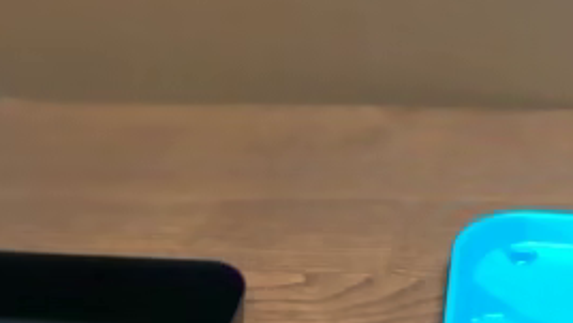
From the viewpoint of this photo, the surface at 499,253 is 39.9 cm away.
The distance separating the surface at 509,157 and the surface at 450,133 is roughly 6.2 cm.
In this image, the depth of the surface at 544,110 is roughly 58.6 cm.
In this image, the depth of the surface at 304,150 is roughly 55.4 cm.
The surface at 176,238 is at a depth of 45.3 cm.
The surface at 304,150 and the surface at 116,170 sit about 14.5 cm from each other.
